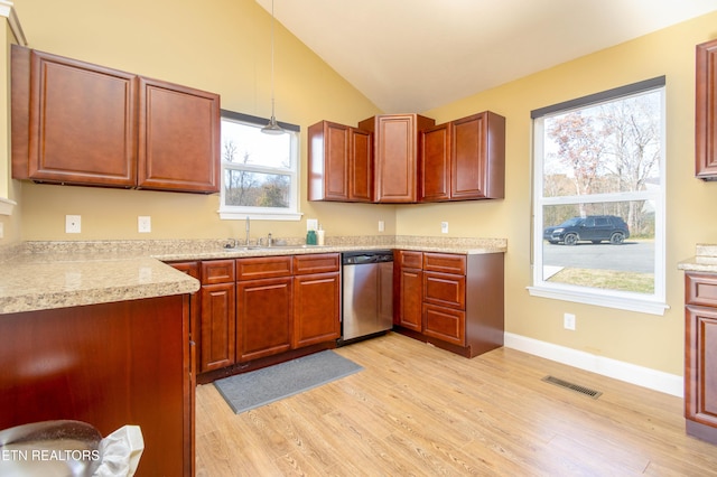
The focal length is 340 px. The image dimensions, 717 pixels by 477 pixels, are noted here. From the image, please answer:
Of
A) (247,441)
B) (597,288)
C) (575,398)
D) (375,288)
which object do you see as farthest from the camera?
(375,288)

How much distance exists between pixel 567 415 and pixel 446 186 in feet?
7.03

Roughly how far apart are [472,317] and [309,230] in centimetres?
181

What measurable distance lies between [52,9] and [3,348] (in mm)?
2630

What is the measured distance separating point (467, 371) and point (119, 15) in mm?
3833

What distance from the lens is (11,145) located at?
1931 millimetres

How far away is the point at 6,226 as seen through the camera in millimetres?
1803

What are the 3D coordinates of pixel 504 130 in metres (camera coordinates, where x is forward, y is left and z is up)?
(3.26, -1.41, 1.04)

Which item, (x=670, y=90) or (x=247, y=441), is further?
(x=670, y=90)

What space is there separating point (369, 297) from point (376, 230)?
1083mm

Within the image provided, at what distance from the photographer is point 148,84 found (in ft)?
7.70

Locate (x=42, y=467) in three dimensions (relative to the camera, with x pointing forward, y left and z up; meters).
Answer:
(0.55, 0.52, -0.37)

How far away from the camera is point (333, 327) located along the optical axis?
311 cm

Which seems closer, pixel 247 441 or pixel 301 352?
pixel 247 441

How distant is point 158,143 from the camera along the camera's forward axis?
94.7 inches

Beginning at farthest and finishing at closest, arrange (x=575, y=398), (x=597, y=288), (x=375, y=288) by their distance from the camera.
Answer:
1. (x=375, y=288)
2. (x=597, y=288)
3. (x=575, y=398)

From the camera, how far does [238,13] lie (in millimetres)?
3105

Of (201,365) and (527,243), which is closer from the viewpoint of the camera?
(201,365)

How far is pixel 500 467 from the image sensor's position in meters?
1.61

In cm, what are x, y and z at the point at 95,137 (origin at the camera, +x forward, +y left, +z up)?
(218, 170, 66)

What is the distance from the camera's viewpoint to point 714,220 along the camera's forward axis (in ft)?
7.06

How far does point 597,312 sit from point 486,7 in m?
2.54

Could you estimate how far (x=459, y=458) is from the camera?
1.67 meters
